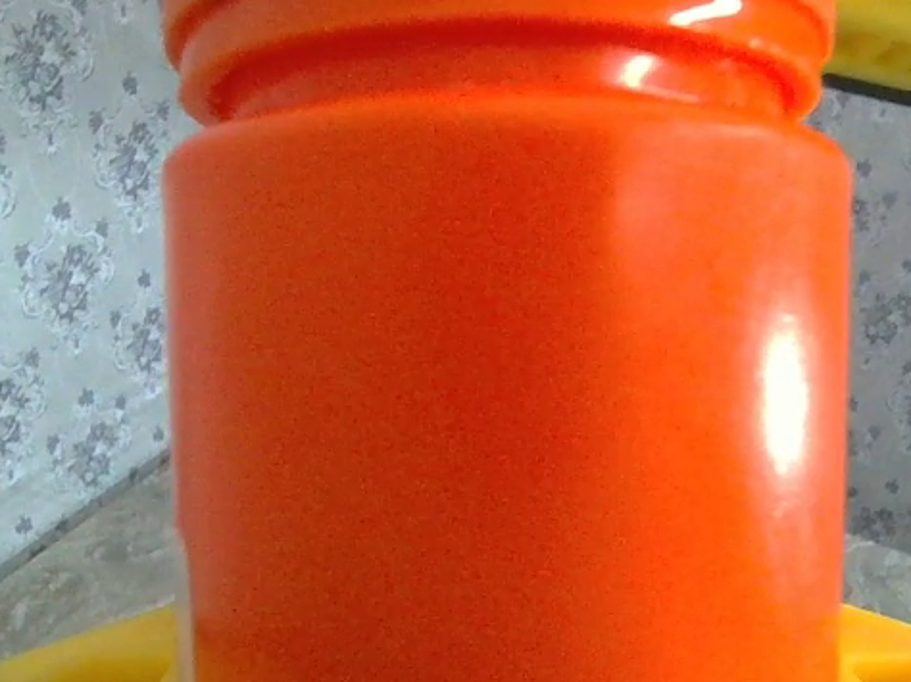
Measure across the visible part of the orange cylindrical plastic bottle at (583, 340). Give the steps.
Actual size ≈ 4.7 cm
Edge pixels: (172, 340), (844, 340)
Size in the image = 844 - 172 = 672 px
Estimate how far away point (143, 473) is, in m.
0.55
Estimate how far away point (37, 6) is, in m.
0.39
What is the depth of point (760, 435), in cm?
4.8
